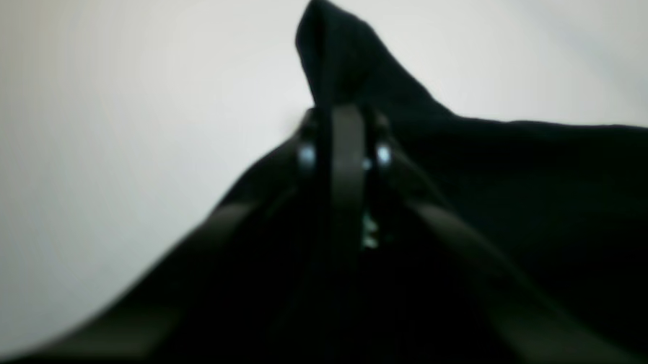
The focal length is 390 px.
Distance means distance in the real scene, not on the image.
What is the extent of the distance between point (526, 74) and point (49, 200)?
0.766ft

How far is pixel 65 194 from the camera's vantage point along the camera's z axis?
182 mm

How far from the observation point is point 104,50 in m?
0.201

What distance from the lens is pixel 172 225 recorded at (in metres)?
0.176

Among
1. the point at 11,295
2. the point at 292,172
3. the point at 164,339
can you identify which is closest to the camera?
the point at 164,339

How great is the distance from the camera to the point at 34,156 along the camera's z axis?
0.188m

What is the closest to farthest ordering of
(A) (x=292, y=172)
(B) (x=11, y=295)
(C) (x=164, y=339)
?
(C) (x=164, y=339) < (A) (x=292, y=172) < (B) (x=11, y=295)

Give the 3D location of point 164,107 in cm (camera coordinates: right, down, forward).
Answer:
(-7.8, -3.7, 19.2)

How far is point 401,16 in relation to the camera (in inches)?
7.85

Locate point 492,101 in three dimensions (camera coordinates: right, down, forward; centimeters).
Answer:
(8.1, -3.9, 18.5)

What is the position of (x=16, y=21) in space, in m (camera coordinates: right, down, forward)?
(-0.164, -0.086, 0.206)

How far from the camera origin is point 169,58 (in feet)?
0.651

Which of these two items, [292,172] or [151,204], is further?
[151,204]

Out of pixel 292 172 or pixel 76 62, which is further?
pixel 76 62

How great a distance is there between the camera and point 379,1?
20.2 centimetres

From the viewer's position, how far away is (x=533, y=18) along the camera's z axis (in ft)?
0.642

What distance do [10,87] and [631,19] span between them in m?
0.322

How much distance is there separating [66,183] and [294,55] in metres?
0.123

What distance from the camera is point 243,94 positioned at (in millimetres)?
192

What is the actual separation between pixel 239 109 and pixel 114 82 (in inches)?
2.62

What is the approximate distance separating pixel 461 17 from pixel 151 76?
0.162m

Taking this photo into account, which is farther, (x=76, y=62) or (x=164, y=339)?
(x=76, y=62)
